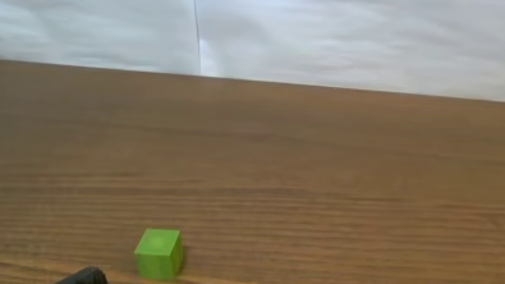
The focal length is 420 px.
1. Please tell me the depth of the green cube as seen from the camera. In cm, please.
30.4 cm.
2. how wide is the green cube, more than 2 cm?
Yes.
